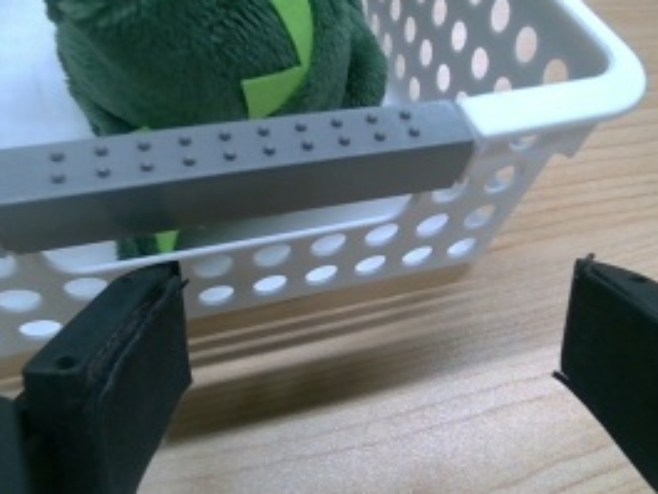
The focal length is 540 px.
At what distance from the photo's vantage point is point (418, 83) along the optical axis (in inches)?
7.65

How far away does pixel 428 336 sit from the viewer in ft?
0.518

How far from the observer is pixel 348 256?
142mm

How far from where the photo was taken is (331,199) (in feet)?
0.321

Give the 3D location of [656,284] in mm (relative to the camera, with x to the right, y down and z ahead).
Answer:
(52, 6, 86)

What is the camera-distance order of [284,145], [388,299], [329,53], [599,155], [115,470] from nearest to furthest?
[115,470] → [284,145] → [329,53] → [388,299] → [599,155]

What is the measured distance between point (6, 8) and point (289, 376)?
0.660 ft

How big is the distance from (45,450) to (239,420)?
0.077 m

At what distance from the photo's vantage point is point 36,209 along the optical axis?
0.264 ft

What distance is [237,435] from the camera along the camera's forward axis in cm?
13.5

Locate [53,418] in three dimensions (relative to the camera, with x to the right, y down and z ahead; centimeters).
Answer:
(-3.3, 2.1, 6.4)

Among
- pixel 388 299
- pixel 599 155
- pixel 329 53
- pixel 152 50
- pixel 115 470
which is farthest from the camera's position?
pixel 599 155

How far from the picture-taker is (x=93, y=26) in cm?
10.5

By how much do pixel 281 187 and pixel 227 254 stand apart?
34 mm

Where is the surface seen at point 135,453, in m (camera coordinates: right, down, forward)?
(-0.027, 0.029, 0.075)

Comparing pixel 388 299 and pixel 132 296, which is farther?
pixel 388 299

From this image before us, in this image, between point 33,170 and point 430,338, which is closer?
point 33,170

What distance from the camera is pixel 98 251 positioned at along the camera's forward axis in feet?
0.525

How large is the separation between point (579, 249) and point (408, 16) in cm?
10.1

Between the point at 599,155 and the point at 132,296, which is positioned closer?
the point at 132,296

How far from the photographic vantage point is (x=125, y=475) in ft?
0.234

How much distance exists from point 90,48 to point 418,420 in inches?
4.67

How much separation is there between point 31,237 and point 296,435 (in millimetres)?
82
